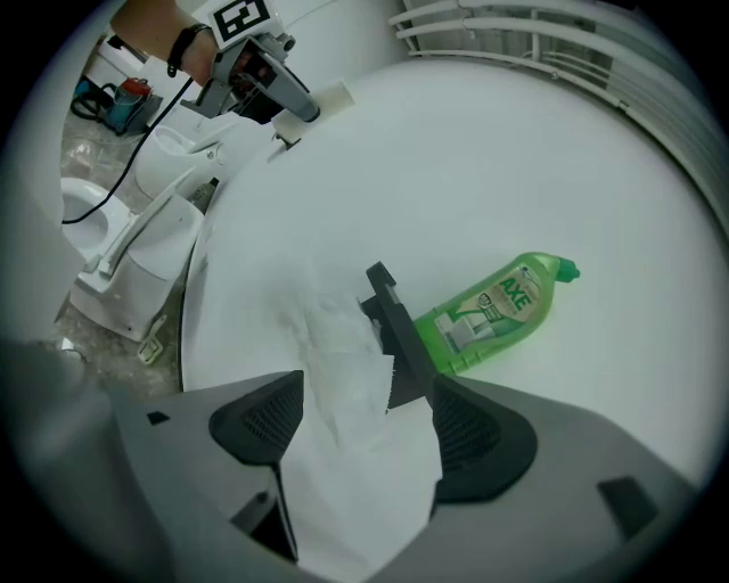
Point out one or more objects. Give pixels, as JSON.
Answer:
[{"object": "paper sheet", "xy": [349, 363]}]

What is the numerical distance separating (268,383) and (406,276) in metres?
0.242

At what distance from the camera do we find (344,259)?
13.04 inches

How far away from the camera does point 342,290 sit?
12.18 inches

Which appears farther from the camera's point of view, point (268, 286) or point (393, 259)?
point (268, 286)

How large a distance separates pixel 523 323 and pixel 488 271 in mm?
102

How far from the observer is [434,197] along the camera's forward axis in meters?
0.294

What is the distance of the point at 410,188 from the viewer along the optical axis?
32.2 centimetres

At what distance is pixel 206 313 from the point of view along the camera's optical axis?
514 millimetres

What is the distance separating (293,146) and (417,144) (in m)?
0.749

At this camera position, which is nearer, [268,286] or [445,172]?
[445,172]

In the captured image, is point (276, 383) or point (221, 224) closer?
point (276, 383)

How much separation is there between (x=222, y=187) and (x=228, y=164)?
0.225m

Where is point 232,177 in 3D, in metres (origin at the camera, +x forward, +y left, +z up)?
(1.121, 1.171, 0.989)

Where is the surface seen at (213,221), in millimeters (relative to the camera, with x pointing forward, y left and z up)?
(852, 989, 441)

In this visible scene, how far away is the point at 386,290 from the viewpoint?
0.578ft

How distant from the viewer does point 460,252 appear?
24.7 centimetres

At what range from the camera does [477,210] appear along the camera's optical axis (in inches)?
9.98
